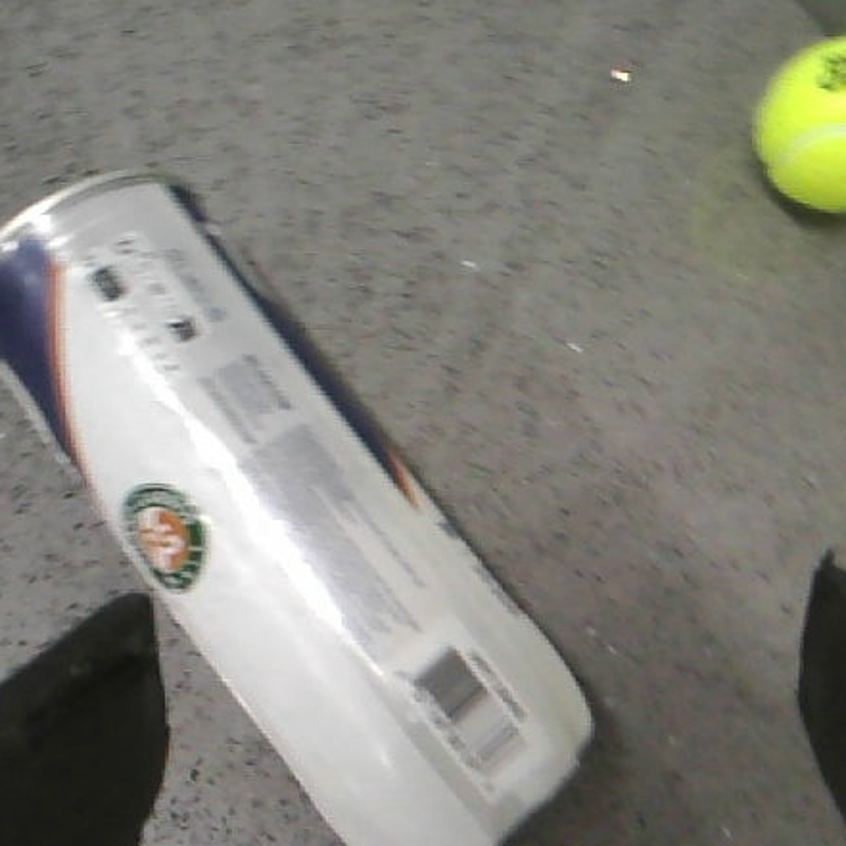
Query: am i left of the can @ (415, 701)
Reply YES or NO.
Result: NO
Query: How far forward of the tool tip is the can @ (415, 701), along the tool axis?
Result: ~86 millimeters
